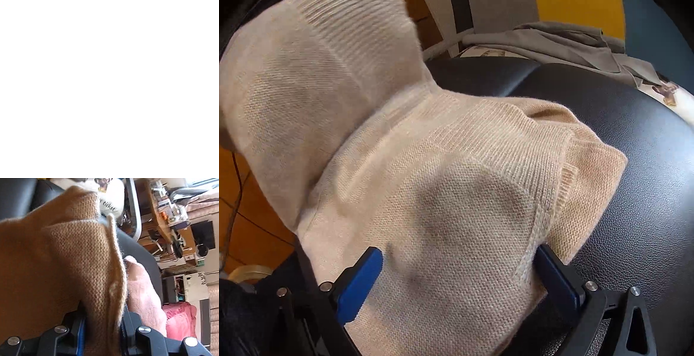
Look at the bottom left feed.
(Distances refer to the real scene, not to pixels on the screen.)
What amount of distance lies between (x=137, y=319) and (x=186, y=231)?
2336 millimetres

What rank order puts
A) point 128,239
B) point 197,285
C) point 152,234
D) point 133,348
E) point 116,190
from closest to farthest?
1. point 133,348
2. point 128,239
3. point 116,190
4. point 152,234
5. point 197,285

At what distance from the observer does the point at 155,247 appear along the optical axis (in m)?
1.598

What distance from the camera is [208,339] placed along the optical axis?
2.108 meters

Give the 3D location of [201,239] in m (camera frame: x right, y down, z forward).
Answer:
(1.534, -0.429, 2.259)

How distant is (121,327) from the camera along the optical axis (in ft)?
0.286

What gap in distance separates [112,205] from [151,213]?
0.555m

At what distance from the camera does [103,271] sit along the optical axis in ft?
0.314

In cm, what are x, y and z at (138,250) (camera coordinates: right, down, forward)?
(14.6, -8.4, 76.7)

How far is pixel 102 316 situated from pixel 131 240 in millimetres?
651

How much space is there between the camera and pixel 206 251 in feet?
7.364

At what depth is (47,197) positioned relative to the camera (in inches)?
14.00

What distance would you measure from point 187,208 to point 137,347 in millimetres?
1794

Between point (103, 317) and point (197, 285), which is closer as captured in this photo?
point (103, 317)

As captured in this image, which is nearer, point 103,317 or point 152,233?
point 103,317

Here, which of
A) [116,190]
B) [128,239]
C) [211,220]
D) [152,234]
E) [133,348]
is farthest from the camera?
[211,220]

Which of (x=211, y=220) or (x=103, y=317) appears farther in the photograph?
(x=211, y=220)

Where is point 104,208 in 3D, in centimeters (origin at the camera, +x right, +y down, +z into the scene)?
(-2.7, -32.1, 81.7)

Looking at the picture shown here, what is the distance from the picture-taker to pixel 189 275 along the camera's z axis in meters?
2.603

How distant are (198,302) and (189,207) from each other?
1748mm

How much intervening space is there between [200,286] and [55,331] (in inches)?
116.00

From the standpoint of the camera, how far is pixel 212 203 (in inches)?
52.22

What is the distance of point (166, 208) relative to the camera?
4.349 feet
